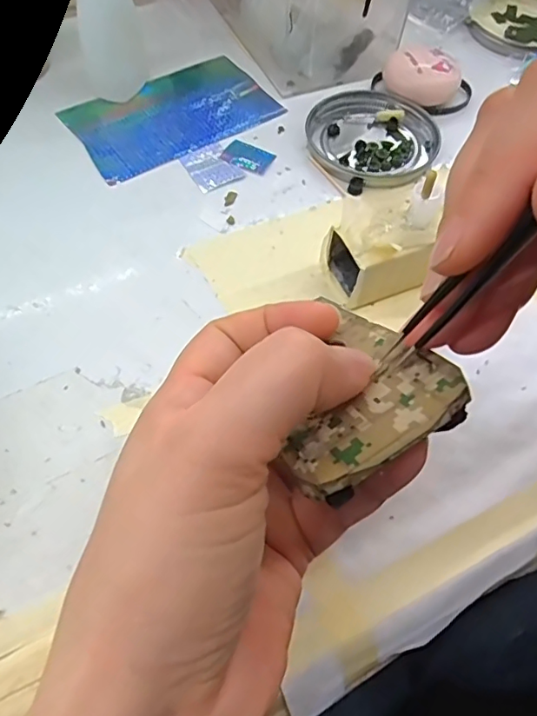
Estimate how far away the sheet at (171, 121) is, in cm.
33.8
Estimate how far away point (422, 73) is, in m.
0.33
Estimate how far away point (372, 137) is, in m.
0.32
